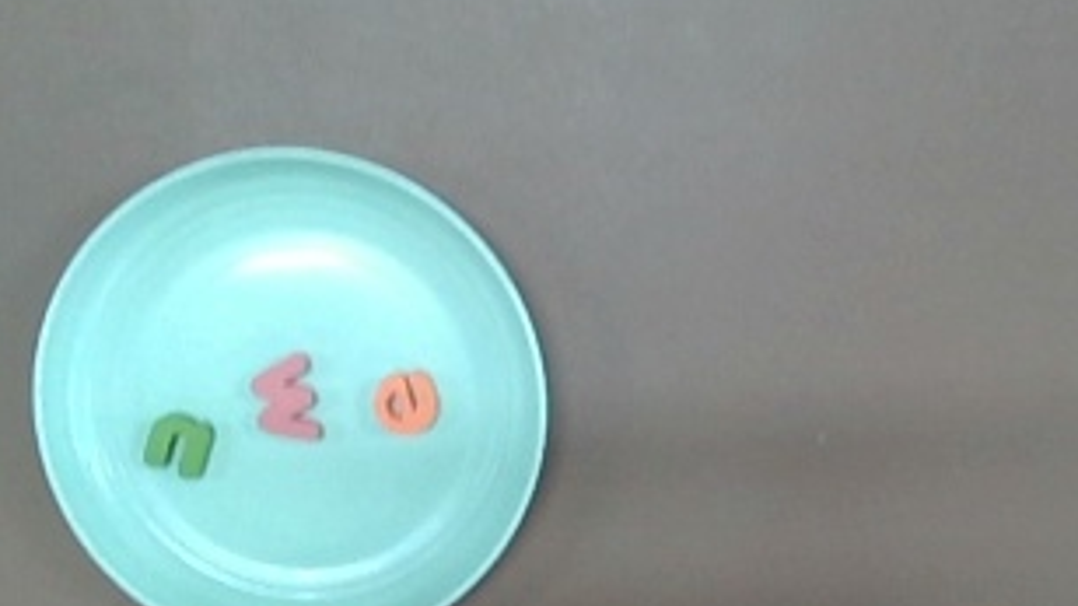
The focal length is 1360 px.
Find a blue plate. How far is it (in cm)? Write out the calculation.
Position in the image: (292, 362)
Edges: (36, 401), (544, 401)
Size in the image = 544 - 36 = 508 px
Physical size ≈ 19.7 cm
Depth = focal length · physical size / size in the image = 1360 · 19.7 / 508 = 52.7 cm
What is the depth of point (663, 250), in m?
0.544
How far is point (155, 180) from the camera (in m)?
0.535
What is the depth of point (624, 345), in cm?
55.0
